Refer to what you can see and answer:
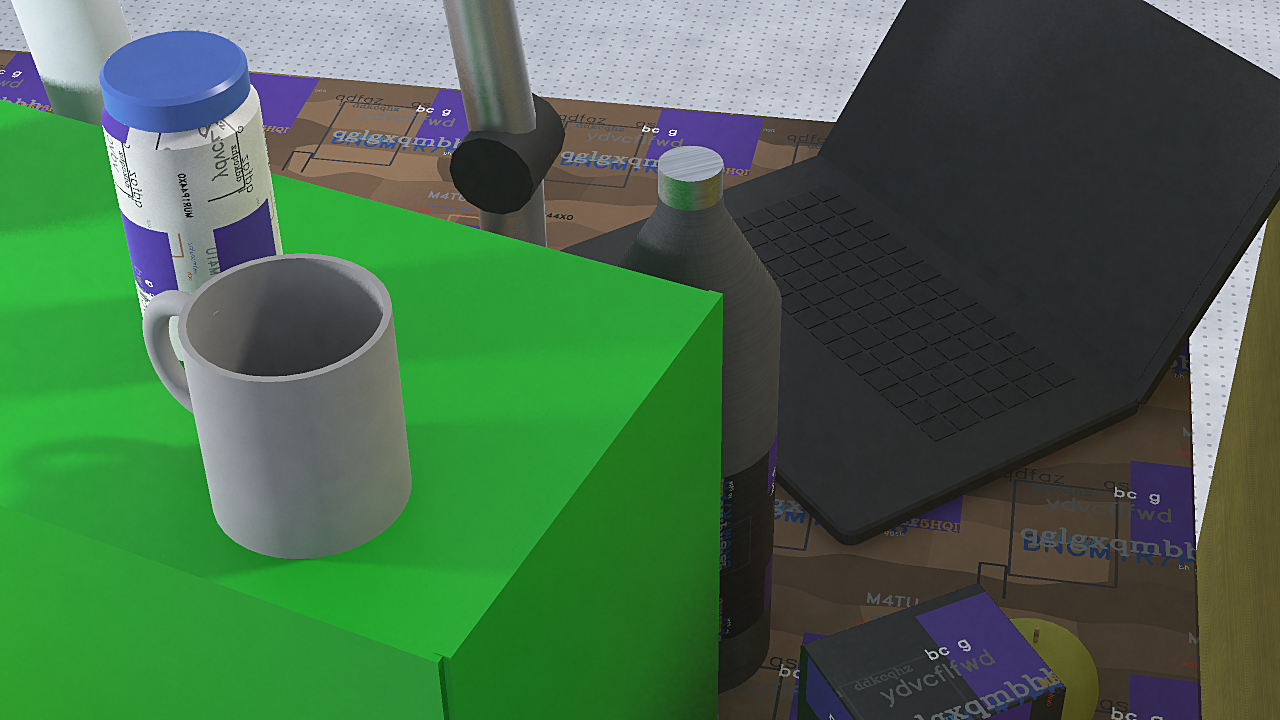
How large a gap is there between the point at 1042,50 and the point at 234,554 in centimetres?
77.8

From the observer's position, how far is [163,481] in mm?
796

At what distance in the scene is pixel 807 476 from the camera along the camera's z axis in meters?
1.205

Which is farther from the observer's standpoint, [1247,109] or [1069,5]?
[1069,5]

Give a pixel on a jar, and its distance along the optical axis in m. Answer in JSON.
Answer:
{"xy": [187, 161], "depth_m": 0.784}

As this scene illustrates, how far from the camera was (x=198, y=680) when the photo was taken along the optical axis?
2.613 feet

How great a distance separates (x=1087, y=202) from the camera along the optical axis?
51.48 inches

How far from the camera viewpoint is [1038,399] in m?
1.258

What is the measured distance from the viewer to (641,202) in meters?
1.457

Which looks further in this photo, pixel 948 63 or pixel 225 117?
pixel 948 63

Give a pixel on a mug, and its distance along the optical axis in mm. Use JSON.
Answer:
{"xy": [296, 431], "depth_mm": 722}

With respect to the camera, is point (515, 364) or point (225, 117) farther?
point (515, 364)

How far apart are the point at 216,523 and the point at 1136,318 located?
2.253ft

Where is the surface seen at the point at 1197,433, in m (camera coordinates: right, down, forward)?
(0.608, 0.080, 2.207)

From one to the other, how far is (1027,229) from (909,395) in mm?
159

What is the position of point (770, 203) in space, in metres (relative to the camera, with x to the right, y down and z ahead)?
(0.092, -0.111, 1.432)

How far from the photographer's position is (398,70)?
9.330 feet

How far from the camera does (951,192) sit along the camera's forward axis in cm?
138.8

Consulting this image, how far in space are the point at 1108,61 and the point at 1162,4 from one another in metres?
1.739
